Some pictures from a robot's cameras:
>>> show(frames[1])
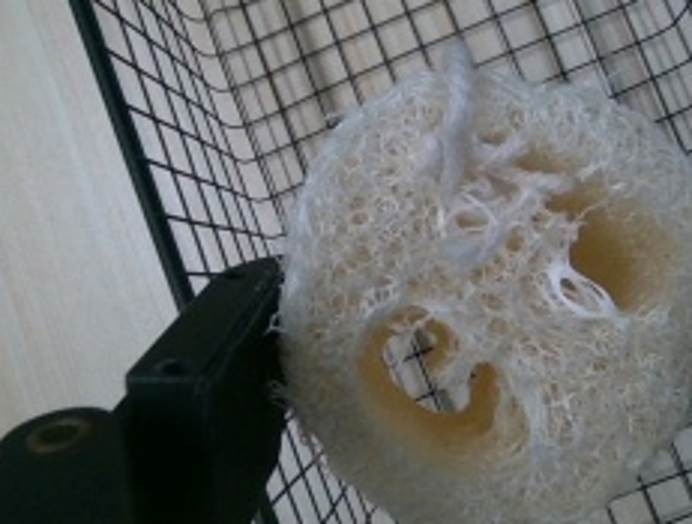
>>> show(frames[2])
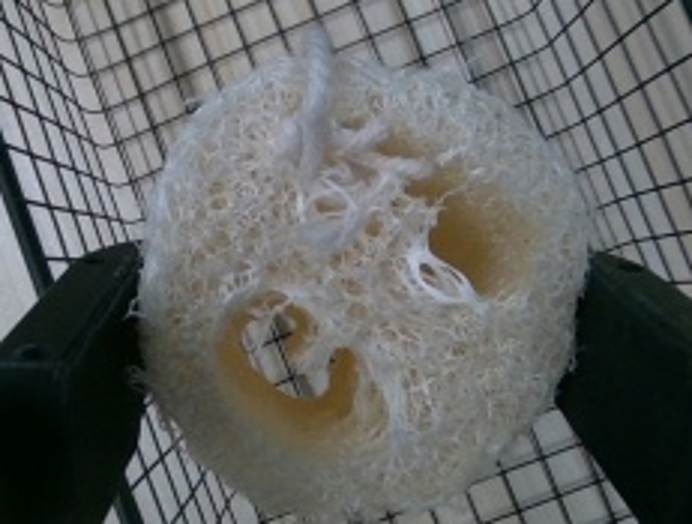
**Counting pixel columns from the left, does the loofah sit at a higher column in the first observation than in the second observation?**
yes

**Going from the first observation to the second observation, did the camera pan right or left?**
right

